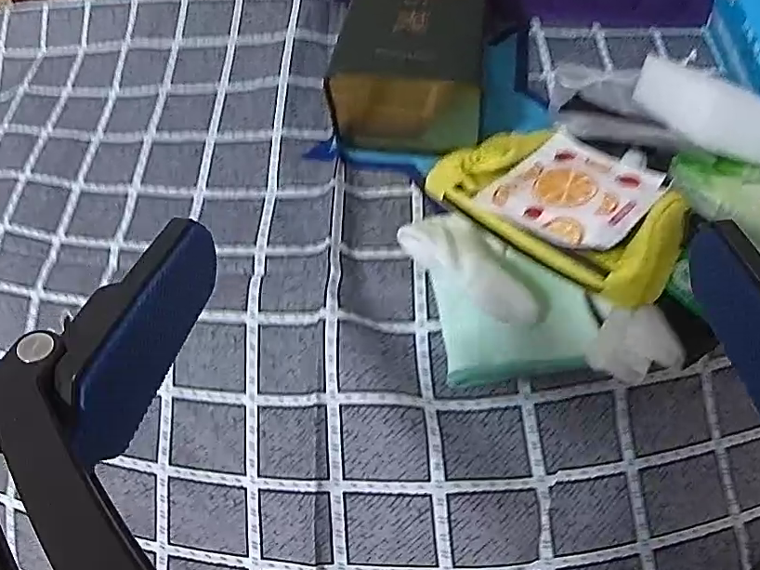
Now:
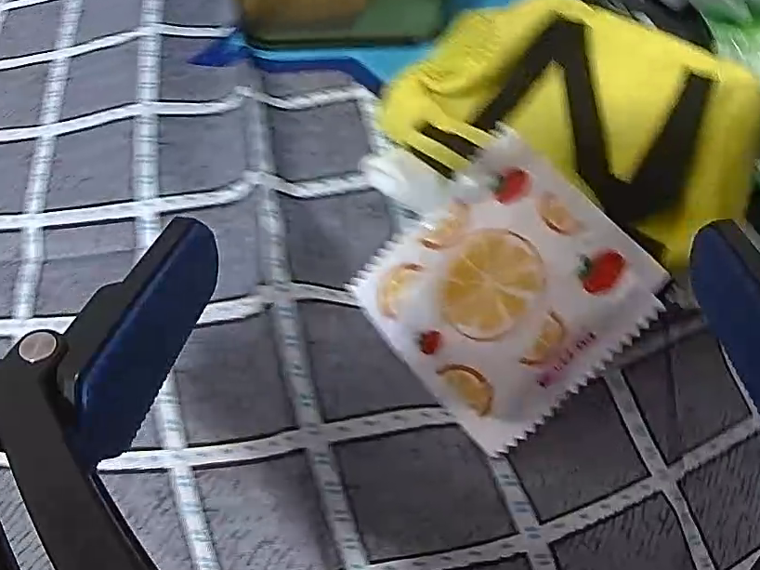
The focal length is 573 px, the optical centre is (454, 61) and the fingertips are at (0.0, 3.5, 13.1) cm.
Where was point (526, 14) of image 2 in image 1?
[534, 144]
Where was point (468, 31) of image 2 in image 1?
[491, 151]
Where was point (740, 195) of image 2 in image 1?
[655, 293]
